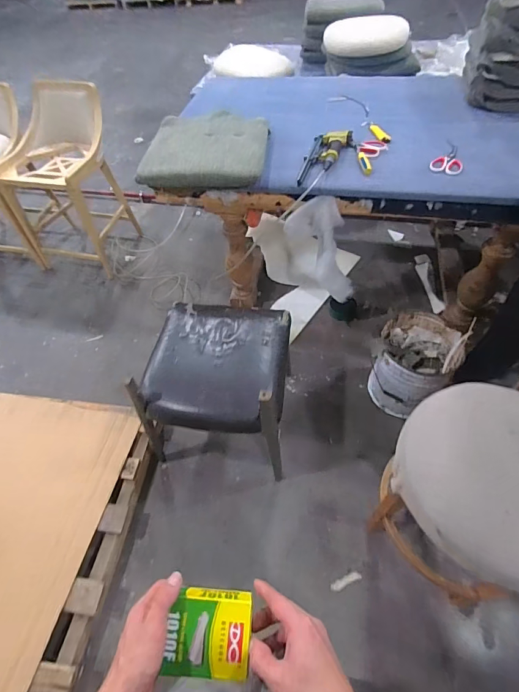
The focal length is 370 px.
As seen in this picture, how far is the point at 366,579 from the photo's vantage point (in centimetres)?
121.6

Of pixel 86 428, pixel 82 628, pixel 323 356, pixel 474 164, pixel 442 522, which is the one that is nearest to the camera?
pixel 442 522

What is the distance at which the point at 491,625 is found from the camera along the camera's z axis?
1.12 metres

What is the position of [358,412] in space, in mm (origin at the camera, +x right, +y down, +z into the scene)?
(413, 275, 1563)

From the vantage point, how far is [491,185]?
3.883ft

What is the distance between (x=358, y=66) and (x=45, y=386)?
2.35 metres

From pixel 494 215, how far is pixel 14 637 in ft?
6.52

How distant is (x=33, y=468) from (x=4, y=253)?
1540 millimetres

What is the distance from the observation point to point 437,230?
2225mm

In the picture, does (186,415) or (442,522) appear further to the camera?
(186,415)

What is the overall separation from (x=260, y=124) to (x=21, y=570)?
1.75 m

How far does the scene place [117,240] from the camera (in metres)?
2.20

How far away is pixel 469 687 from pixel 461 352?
0.96 m

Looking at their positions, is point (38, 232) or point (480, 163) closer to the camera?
point (480, 163)

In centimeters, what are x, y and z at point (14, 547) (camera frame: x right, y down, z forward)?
(-81.5, 67.0, 123.1)

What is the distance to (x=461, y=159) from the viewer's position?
4.285 feet

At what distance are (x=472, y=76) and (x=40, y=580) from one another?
238.0 cm

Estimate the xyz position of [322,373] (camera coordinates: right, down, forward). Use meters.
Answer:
(0.274, 0.119, 1.619)

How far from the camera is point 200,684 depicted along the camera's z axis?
0.63 m

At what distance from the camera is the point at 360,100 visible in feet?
5.23

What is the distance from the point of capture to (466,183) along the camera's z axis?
1.20m

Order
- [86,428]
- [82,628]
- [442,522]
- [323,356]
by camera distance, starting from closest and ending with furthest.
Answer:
[442,522] < [82,628] < [86,428] < [323,356]

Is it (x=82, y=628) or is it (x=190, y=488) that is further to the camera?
(x=190, y=488)
